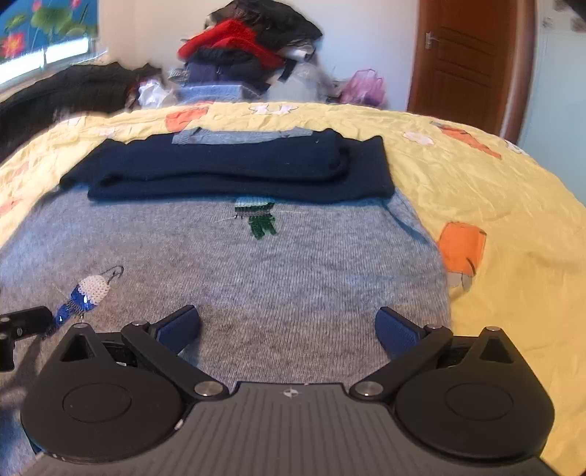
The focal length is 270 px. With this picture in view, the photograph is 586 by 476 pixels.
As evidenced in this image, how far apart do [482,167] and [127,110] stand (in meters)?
0.993

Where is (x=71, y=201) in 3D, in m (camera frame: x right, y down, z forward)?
(-0.248, -0.049, 0.235)

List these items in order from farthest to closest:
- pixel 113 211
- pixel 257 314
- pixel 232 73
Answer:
1. pixel 232 73
2. pixel 113 211
3. pixel 257 314

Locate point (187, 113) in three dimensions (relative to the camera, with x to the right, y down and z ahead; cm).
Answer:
(-21.8, -28.1, 50.6)

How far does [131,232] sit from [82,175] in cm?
15.8

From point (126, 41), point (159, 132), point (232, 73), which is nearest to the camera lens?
point (159, 132)

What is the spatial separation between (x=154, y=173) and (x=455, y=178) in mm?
352

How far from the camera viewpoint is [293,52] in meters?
1.482

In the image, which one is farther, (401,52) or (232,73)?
(401,52)

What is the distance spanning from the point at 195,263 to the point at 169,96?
809 mm

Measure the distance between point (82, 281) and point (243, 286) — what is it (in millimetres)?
123

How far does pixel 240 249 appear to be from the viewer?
18.4 centimetres

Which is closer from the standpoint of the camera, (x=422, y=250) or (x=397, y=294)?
(x=397, y=294)

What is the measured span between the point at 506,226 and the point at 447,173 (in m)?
0.117

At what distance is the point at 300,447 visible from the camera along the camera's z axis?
0.039 metres

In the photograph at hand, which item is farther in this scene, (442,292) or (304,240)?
(304,240)

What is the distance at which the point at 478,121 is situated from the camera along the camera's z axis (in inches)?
68.32

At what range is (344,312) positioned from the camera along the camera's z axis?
0.145 m

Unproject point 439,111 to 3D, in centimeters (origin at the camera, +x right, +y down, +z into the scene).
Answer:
(122.9, -108.8, 179.8)

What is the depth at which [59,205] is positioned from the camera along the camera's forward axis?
0.746 feet

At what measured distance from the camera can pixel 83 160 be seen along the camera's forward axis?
0.287 m

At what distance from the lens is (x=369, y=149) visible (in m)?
0.302

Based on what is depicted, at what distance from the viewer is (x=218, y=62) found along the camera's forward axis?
1.297m
